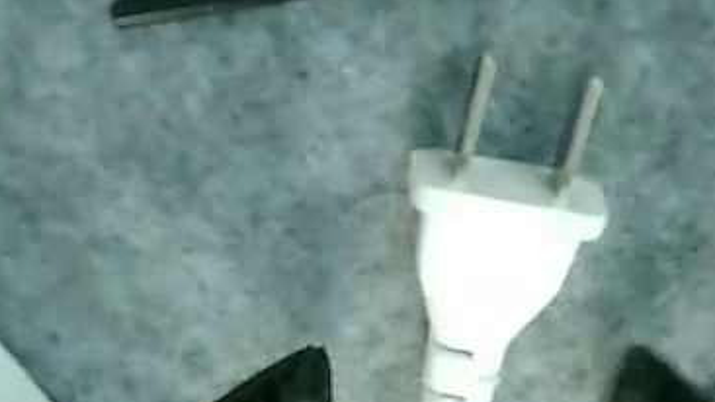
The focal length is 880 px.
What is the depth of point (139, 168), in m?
0.113
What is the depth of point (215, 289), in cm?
12.1
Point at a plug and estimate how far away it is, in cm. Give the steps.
Pixel: (504, 223)
Edges: (417, 252), (579, 245)
Span in pixels = √((579 − 417)² + (252 − 245)²) = 162 px
Actual span ≈ 1.9 cm
Distance from the camera = focal length × actual span / span in pixels = 880 × 1.9 / 162 = 10.3 cm
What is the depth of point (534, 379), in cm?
12.7
